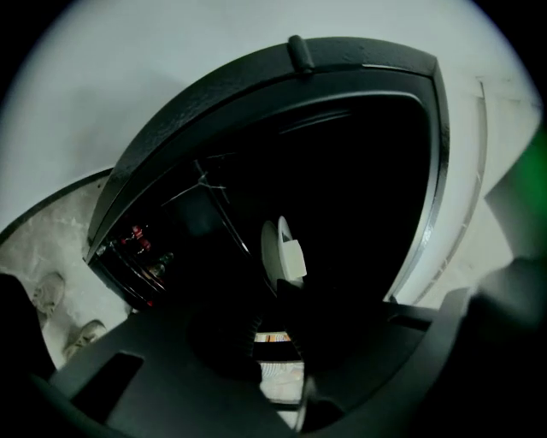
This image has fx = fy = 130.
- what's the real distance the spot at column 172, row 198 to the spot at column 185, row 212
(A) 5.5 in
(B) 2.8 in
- (B) 2.8 in
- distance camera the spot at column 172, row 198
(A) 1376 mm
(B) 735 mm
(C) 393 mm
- (C) 393 mm
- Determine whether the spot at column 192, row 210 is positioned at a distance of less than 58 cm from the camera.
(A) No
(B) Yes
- (B) Yes
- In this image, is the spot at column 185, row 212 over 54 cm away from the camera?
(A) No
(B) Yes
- (A) No
